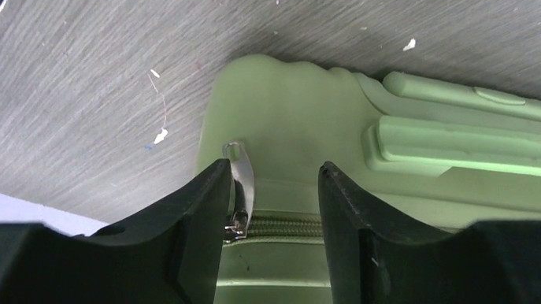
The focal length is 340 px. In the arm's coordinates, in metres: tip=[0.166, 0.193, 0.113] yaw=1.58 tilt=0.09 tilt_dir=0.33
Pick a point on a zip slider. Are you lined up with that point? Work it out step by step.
Zip slider: at (237, 225)
Spot straight below the gripper: (268, 10)
Error right in the image ≈ -0.015 m
Error up in the image ≈ -0.009 m
Image right, in the arm's axes = (cos(yaw), sin(yaw)) = (cos(1.58), sin(1.58)) = (-0.009, 1.000)
Image up, in the arm's axes = (-sin(yaw), cos(yaw)) = (-1.000, -0.009)
Move = error right * image right + error up * image up = -0.015 * (-0.009, 1.000) + (-0.009) * (-1.000, -0.009) = (0.009, -0.015) m
Goal = tip + move = (0.166, 0.193) + (0.009, -0.015) = (0.175, 0.178) m
Distance to move = sqrt(0.009^2 + (-0.015)^2) = 0.017 m
Lined up (within 0.02 m)? 0.017 < 0.02, so yes
